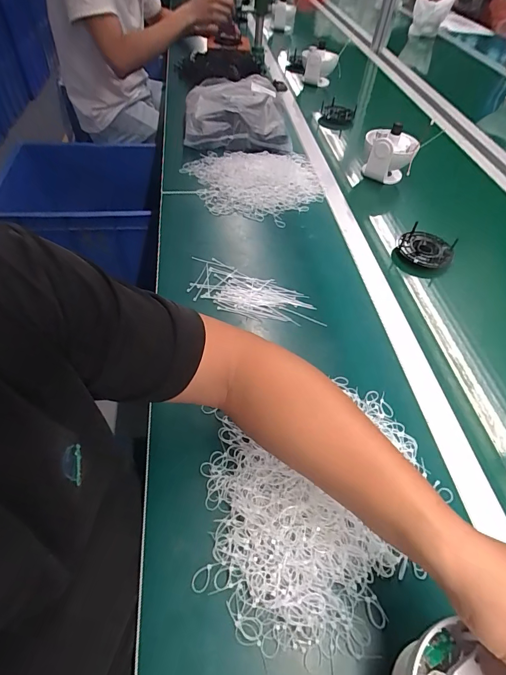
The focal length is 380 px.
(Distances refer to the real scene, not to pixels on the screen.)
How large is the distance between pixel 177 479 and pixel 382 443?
0.23 meters

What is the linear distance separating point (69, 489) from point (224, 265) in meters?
0.46

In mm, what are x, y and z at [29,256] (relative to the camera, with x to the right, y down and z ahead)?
(-136, -49, 227)

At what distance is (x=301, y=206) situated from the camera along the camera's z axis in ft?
2.57

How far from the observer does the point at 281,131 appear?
900mm

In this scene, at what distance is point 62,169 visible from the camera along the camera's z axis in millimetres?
1350

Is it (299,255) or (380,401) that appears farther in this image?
(299,255)

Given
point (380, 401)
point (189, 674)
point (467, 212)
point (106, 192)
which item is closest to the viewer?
point (189, 674)

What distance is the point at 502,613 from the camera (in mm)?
232

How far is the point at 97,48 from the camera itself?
1.05 m

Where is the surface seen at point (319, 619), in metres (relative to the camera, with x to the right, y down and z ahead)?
(0.059, 0.252, 0.338)

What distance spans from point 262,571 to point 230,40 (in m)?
1.41

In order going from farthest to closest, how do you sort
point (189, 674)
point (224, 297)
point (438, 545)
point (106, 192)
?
1. point (106, 192)
2. point (224, 297)
3. point (189, 674)
4. point (438, 545)

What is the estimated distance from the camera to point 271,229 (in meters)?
0.74

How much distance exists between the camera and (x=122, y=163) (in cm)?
129.3

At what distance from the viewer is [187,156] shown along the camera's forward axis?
875mm

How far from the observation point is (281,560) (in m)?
0.36

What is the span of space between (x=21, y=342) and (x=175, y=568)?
275 millimetres

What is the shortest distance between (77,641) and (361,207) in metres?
0.95

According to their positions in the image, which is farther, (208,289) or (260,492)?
(208,289)

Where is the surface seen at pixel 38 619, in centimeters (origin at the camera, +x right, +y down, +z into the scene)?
(-13.4, 17.6, 23.5)

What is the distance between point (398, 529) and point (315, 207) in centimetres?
66.1

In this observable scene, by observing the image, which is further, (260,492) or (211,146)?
(211,146)
